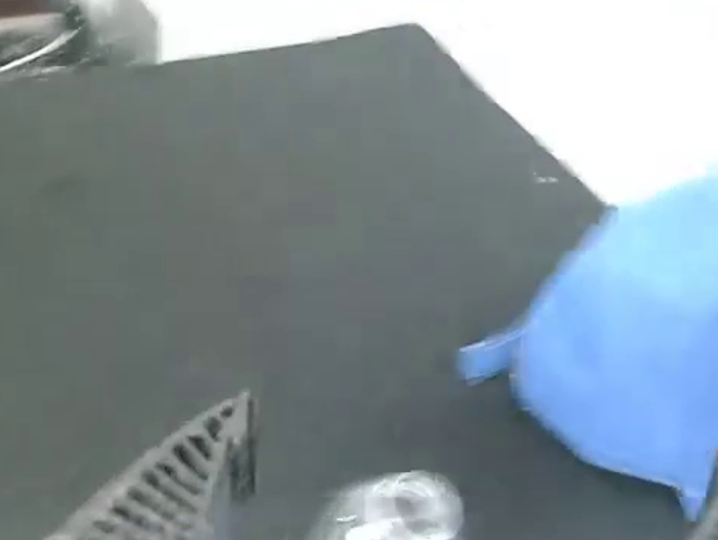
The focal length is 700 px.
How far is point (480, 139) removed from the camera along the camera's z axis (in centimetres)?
42.4

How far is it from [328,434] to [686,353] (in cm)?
14.2

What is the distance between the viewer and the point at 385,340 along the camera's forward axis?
0.326m

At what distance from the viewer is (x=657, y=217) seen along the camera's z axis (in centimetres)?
28.2

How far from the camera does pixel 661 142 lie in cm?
43.5

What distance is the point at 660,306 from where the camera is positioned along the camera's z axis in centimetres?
26.5

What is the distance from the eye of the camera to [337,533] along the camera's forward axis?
269 millimetres

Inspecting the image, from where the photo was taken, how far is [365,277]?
345 millimetres

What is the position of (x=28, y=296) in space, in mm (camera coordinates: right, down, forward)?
(-146, 11, 301)

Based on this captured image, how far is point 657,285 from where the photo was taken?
0.267 m

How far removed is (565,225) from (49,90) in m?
0.292

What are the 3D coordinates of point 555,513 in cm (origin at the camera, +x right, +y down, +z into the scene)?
(8.3, 10.2, 29.5)

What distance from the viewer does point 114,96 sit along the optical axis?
1.256 feet

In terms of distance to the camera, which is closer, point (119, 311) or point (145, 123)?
point (119, 311)

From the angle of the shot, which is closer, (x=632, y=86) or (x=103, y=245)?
(x=103, y=245)

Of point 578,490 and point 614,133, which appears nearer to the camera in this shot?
point 578,490

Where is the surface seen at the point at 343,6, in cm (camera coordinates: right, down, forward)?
(-1.4, -23.3, 62.6)

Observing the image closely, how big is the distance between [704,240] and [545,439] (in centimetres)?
10.8

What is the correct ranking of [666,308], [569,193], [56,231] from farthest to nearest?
[569,193], [56,231], [666,308]

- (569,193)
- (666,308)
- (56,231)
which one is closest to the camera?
(666,308)

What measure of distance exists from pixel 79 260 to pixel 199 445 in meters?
0.235

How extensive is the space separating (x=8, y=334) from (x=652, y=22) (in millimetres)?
389

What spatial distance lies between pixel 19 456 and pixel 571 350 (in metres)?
0.223
